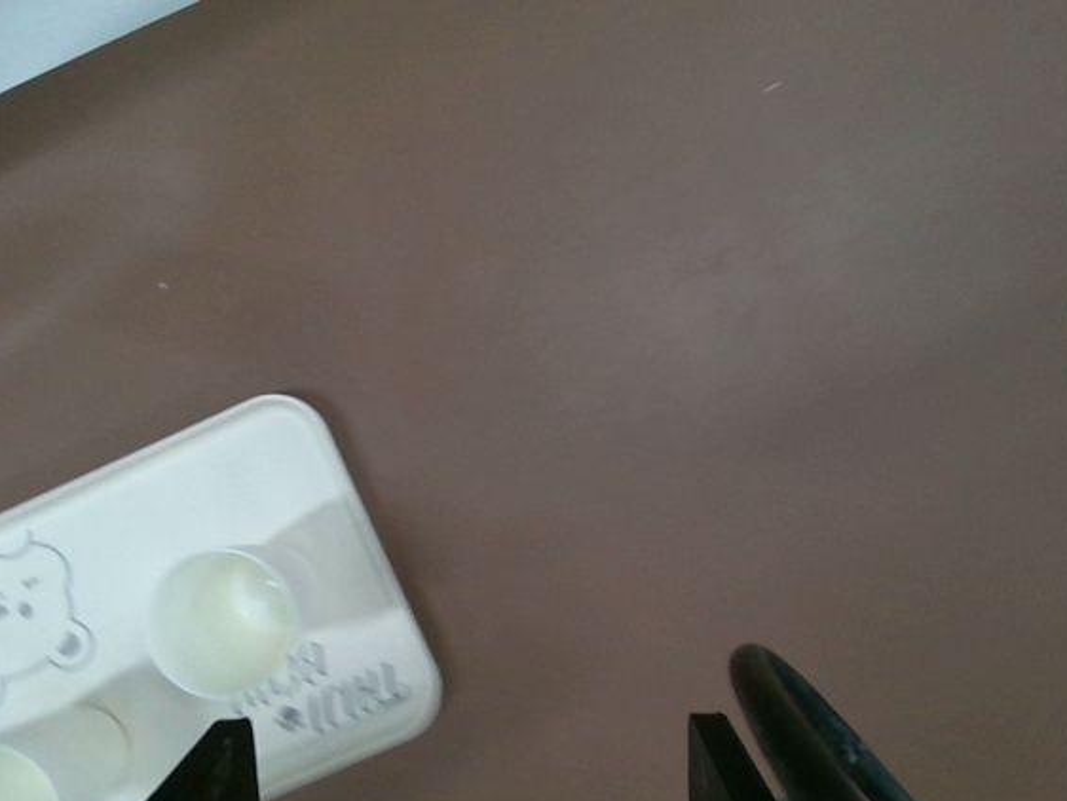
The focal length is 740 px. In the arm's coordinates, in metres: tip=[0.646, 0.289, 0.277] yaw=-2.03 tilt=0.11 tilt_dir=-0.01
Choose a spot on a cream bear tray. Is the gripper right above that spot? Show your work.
Cream bear tray: at (27, 602)
Going straight down, the gripper lands at: (519, 549)
Gap right in the image ≈ -0.304 m
Gap up in the image ≈ -0.029 m
Image right, in the arm's axes = (cos(yaw), sin(yaw)) = (cos(-2.03), sin(-2.03)) = (-0.443, -0.896)
Image up, in the arm's axes = (-sin(yaw), cos(yaw)) = (0.896, -0.443)
Move = gap right · image right + gap up · image up = -0.304 · (-0.443, -0.896) + (-0.029) · (0.896, -0.443) = (0.109, 0.285) m
New position = tip + move = (0.646, 0.289) + (0.109, 0.285) = (0.755, 0.574) m
Distance to move = √(0.109² + 0.285²) = 0.305 m
Lined up (within 0.02 m)? 0.305 ≥ 0.02, so no
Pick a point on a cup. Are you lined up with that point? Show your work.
Cup: at (230, 608)
Going straight down, the gripper lands at: (519, 549)
Gap right in the image ≈ -0.177 m
Gap up in the image ≈ -0.034 m
Image right, in the arm's axes = (cos(yaw), sin(yaw)) = (cos(-2.03), sin(-2.03)) = (-0.443, -0.896)
Image up, in the arm's axes = (-sin(yaw), cos(yaw)) = (0.896, -0.443)
Move = gap right · image right + gap up · image up = -0.177 · (-0.443, -0.896) + (-0.034) · (0.896, -0.443) = (0.048, 0.174) m
New position = tip + move = (0.646, 0.289) + (0.048, 0.174) = (0.694, 0.463) m
Distance to move = √(0.048² + 0.174²) = 0.180 m
Lined up (within 0.02 m)? 0.180 ≥ 0.02, so no
